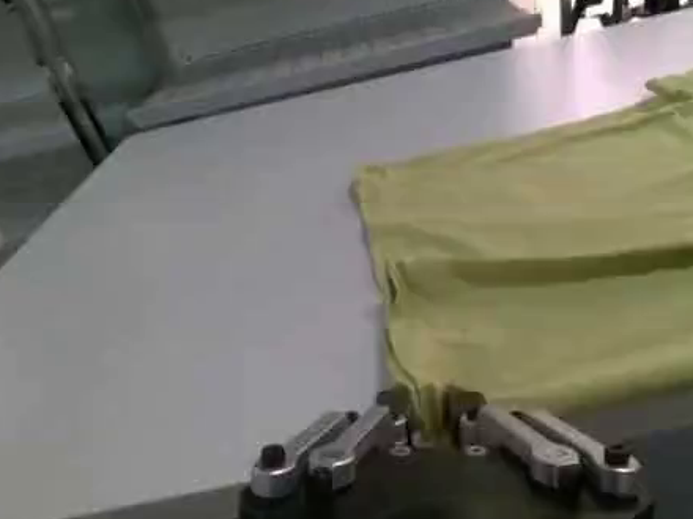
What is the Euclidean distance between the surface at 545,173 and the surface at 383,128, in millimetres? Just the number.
211
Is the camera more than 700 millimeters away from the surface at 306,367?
no
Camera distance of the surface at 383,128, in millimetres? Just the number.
545
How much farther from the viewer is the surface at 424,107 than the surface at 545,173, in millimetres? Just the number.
190
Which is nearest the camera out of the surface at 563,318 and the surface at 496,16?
surface at 563,318
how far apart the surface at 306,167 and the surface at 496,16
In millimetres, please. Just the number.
852
